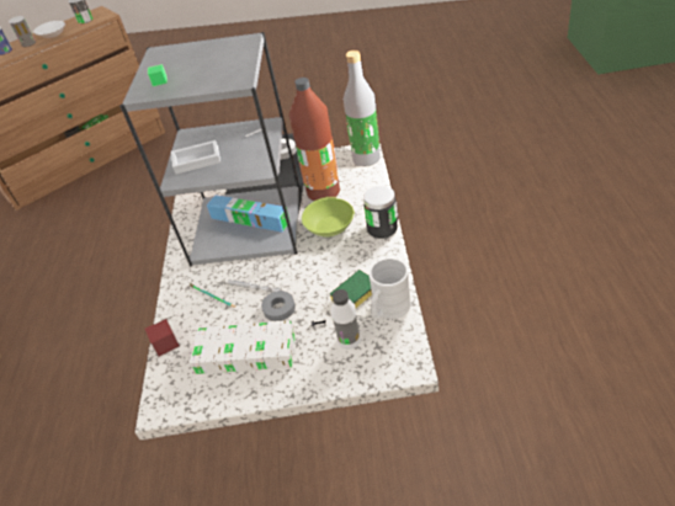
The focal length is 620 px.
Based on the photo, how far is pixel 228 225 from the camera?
1.505m

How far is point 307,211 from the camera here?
1.474 meters

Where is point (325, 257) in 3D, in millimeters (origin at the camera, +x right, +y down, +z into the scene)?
(-26, 11, 1400)

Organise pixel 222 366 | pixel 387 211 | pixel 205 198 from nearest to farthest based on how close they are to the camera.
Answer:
pixel 222 366, pixel 387 211, pixel 205 198

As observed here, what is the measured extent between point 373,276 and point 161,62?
1.998ft

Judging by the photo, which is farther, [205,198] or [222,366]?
[205,198]

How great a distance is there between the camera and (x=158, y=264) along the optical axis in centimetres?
270.1

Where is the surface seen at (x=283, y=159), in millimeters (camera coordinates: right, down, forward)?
(-147, -257, 1700)

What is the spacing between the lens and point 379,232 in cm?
139.7

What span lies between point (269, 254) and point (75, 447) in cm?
117.6

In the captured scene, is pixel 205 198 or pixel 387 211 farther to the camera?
pixel 205 198

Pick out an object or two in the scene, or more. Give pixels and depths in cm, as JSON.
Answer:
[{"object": "bowl", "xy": [328, 217], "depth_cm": 149.3}, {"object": "block", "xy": [161, 337], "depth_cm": 123.6}, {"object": "box", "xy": [246, 213], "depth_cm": 146.4}]

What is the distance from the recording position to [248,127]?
1427 mm

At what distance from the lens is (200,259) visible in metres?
1.434

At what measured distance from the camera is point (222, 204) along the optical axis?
149.5 centimetres

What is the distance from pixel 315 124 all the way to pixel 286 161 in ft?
1.027

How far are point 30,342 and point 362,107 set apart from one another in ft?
5.720

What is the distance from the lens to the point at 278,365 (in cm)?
118.9
